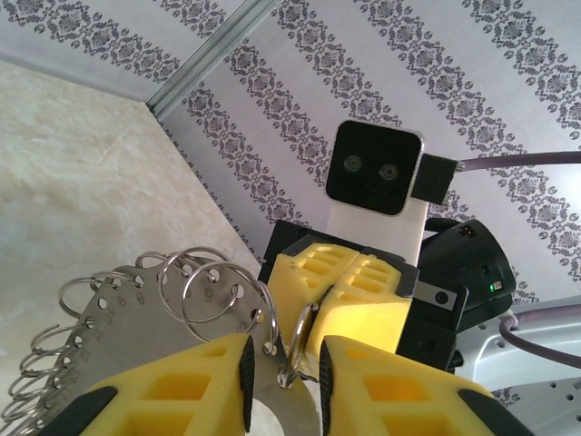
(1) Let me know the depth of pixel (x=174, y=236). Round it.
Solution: 0.52m
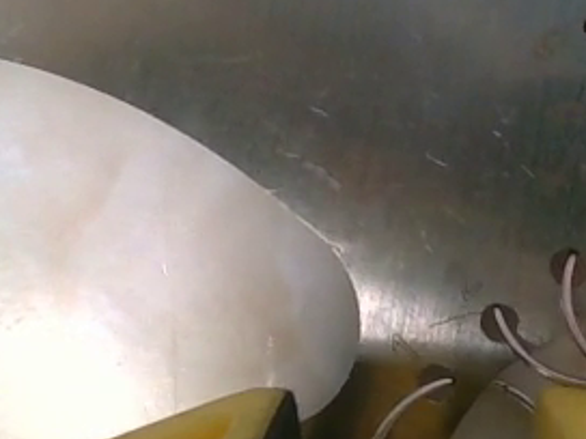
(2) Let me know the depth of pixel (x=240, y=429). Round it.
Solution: 0.08m
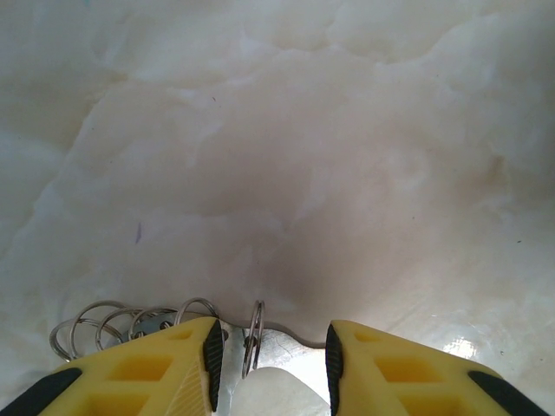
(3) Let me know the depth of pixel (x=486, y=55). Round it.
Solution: 0.11m
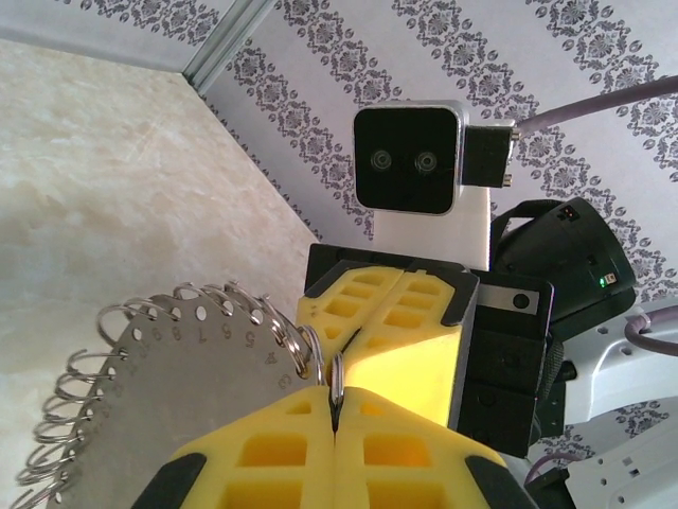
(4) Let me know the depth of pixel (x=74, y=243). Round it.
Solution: 0.33m
